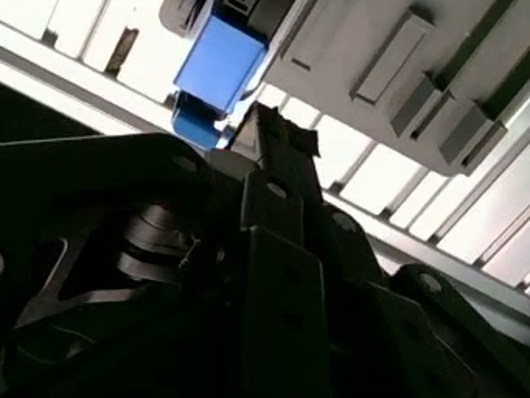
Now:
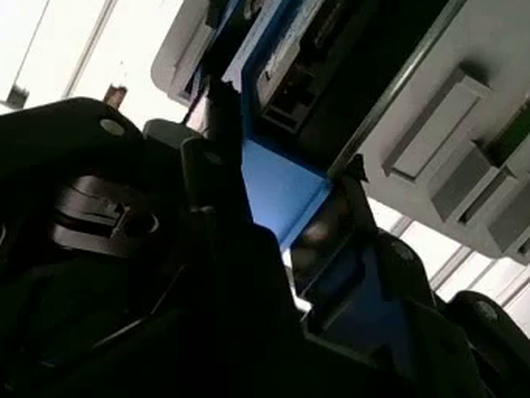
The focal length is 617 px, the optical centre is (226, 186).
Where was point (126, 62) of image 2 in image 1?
[139, 8]
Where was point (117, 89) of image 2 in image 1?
[131, 31]
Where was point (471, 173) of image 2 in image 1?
[421, 97]
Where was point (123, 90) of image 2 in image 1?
[136, 32]
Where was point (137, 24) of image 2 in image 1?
out of view
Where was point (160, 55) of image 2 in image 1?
[167, 0]
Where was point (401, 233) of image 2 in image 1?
[368, 155]
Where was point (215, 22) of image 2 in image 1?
out of view
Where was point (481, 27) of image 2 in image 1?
out of view
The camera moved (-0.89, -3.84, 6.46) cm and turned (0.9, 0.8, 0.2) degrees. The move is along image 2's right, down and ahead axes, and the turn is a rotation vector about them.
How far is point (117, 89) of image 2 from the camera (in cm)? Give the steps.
Same point in image 1: (131, 31)
Lens distortion: small
With the camera's turn undone = (131, 31) rotated by (-0.9, -0.8, -0.2) degrees = (122, 41)
Parallax in y = 41 − 89 = -48 px
Pixels from centre = 41 − 186 = -145 px
Depth = (focal length × move down − pixels from centre × move ahead) / parallax = (617 × (-3.84) − (-145) × 6.46) / (-48) = (-2369.28 − (-936.7)) / (-48) = -1432.58 / (-48) = 29.8 cm
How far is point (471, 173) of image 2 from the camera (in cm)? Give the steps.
Same point in image 1: (421, 97)
Lens distortion: small
With the camera's turn undone = (421, 97) rotated by (-0.9, -0.8, -0.2) degrees = (411, 107)
Parallax in y = 107 − 173 = -66 px
Pixels from centre = 107 − 186 = -79 px
Depth = (focal length × move down − pixels from centre × move ahead) / parallax = (617 × (-3.84) − (-79) × 6.46) / (-66) = (-2369.28 − (-510.34)) / (-66) = -1858.94 / (-66) = 28.2 cm
